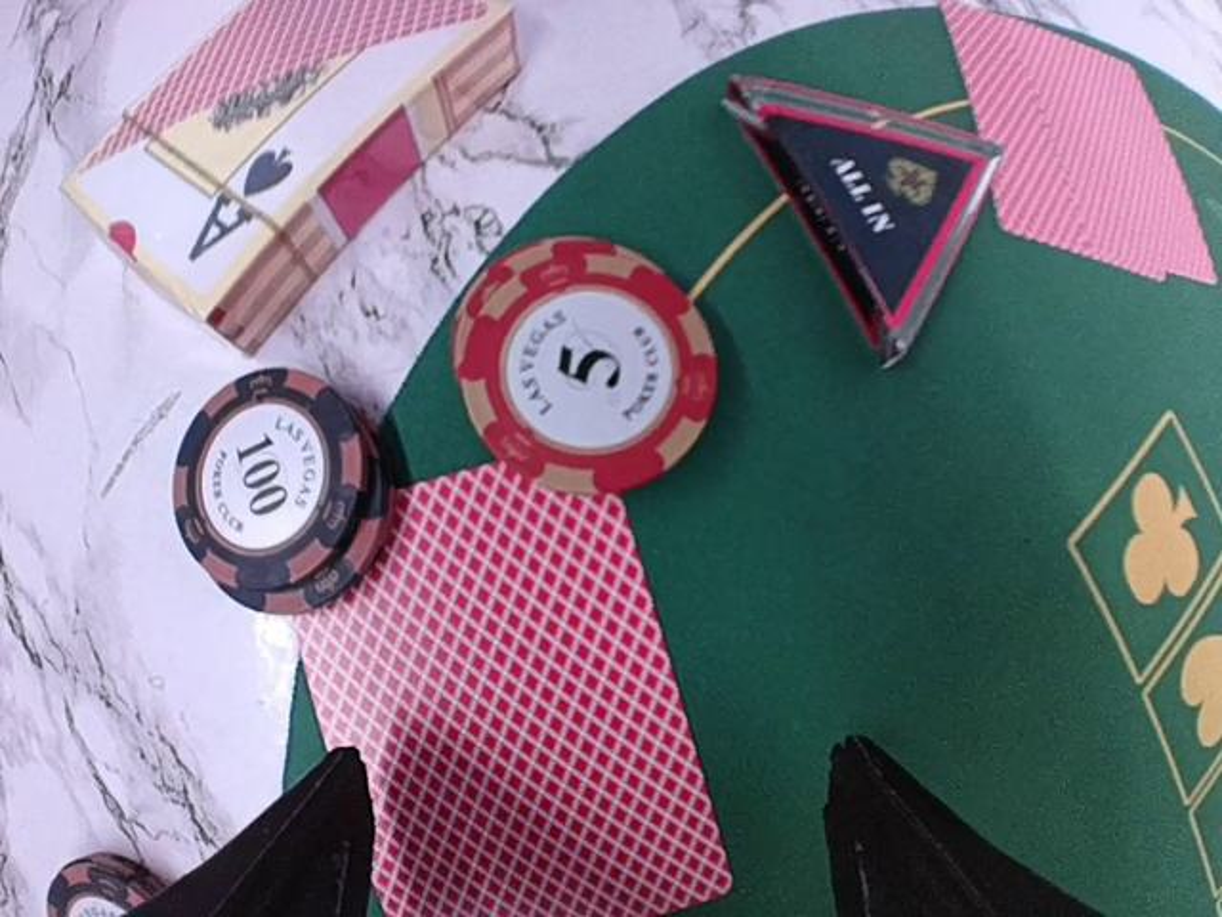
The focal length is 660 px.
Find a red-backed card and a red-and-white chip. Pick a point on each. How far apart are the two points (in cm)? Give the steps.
Red-backed card: pixel (493, 669), depth ≈ 10.8 cm
Red-and-white chip: pixel (583, 352), depth ≈ 10.2 cm
Gap in the image plane ≈ 5.5 cm
Depth gap = 10.8 − 10.2 = 0.6 cm
Straight-line distance = √(gap in the image plane² + depth gap²) = √(5.5² + 0.6²) = 5.5 cm
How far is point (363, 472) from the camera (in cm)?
10.4
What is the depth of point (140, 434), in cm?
11.6
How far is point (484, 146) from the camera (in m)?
0.131
